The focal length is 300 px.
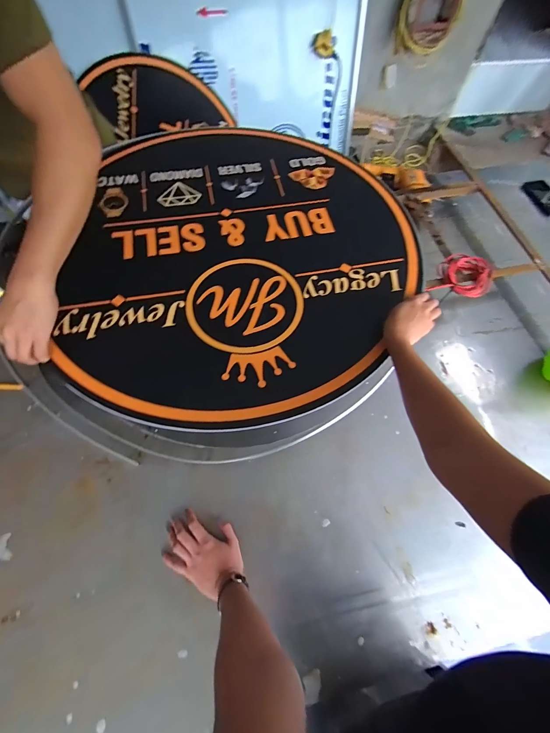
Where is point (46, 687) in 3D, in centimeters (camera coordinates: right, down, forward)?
(-36.4, 51.1, 48.0)

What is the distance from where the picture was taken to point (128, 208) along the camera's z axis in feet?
2.409

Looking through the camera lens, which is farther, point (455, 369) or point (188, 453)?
point (455, 369)

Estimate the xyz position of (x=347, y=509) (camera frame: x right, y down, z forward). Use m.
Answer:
(0.144, 0.282, 0.595)

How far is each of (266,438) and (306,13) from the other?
75.77 inches

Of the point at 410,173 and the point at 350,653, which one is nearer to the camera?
the point at 350,653

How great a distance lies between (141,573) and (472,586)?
0.609m

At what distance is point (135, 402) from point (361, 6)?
1981 mm

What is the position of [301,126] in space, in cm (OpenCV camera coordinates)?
(14.5, -133.6, 167.5)

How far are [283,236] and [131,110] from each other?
50.74 inches

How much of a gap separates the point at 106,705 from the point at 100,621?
0.110m

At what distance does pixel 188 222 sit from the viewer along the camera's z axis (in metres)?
0.720

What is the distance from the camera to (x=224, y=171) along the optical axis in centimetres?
80.9

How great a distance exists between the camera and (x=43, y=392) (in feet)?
2.149

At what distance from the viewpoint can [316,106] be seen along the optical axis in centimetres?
161.9

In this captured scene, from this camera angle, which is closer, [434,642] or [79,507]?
[434,642]

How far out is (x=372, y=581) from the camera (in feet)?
1.804

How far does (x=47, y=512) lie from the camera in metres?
0.580

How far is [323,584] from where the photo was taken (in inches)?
21.35

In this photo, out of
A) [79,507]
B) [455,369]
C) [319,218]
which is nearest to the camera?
[79,507]

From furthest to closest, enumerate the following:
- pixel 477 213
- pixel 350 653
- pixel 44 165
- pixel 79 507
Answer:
1. pixel 477 213
2. pixel 79 507
3. pixel 350 653
4. pixel 44 165

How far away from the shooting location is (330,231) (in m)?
0.731

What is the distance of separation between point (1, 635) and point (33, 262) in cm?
61.8
